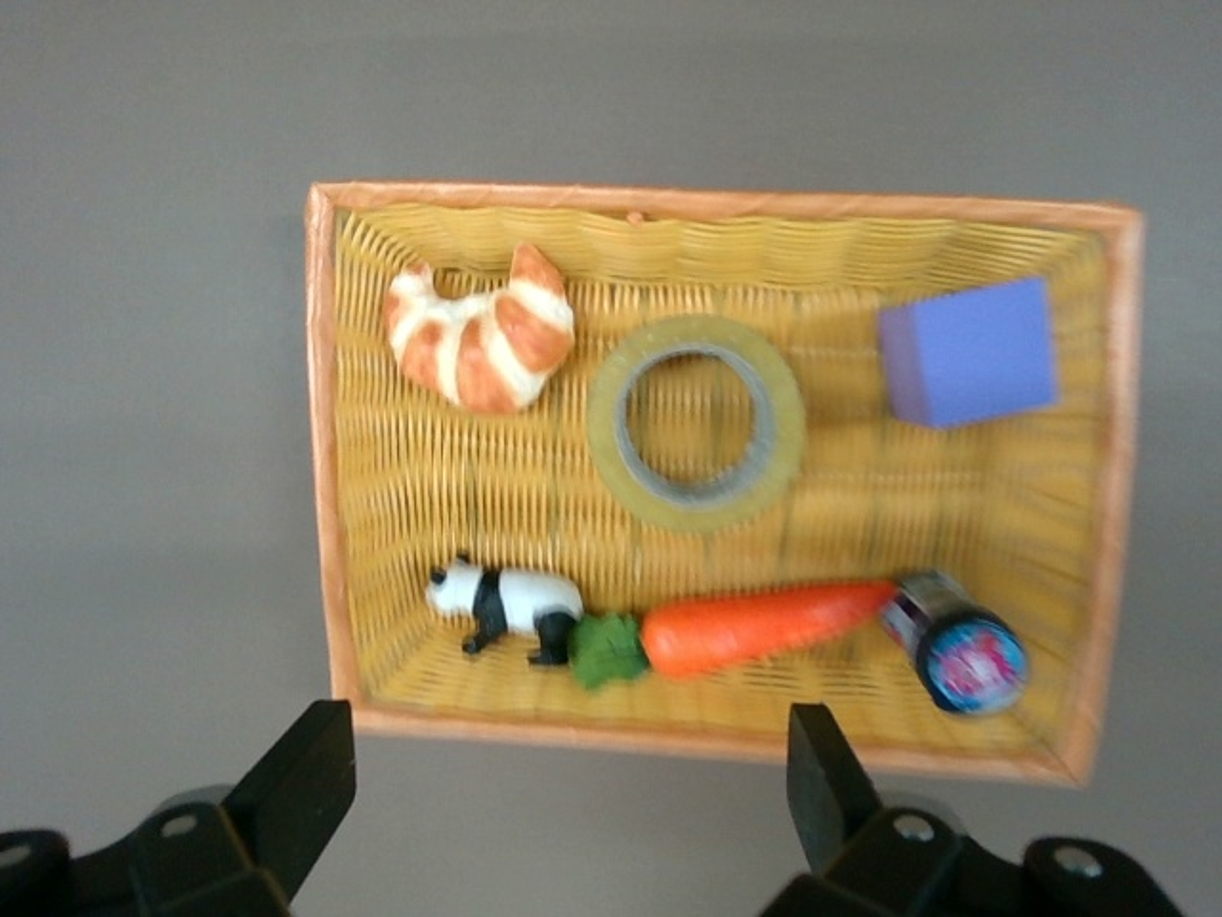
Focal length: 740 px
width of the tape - 10.9cm
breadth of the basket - 28.3cm
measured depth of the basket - 39.9cm
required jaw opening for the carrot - 3.2cm
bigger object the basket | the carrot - the basket
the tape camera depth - 38.3cm
